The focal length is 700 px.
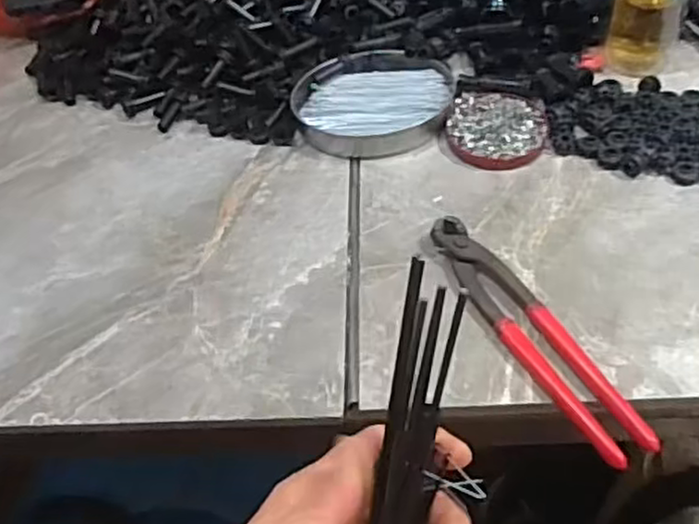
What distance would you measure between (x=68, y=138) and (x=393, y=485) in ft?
1.522

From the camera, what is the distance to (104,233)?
54.4 cm

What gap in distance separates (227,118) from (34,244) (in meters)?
0.183

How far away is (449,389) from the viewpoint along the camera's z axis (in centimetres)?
43.2

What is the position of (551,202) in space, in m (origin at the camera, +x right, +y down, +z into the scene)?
(0.152, -0.045, 0.523)

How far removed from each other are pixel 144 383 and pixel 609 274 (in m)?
0.320

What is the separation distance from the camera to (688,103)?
1.858 ft

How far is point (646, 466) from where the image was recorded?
0.634m

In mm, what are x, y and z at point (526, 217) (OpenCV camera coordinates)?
(132, -33, 517)

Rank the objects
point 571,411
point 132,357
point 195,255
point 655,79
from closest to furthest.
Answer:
point 571,411 → point 132,357 → point 195,255 → point 655,79

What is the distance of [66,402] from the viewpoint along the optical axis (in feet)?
1.480

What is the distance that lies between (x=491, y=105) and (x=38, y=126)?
39.6 centimetres

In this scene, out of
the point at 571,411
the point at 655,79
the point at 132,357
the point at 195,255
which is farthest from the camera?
the point at 655,79

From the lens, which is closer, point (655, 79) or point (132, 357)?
point (132, 357)

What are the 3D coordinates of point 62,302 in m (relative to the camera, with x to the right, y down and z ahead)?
(-0.204, 0.029, 0.506)

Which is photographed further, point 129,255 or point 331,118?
point 331,118

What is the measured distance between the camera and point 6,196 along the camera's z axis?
22.61 inches

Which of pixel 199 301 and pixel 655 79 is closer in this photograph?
pixel 199 301

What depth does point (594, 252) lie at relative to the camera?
0.491 m

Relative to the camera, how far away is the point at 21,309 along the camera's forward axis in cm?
50.0

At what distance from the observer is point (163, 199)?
560 millimetres

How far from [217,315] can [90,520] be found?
21.8 centimetres

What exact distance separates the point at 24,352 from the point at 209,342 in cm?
12.4
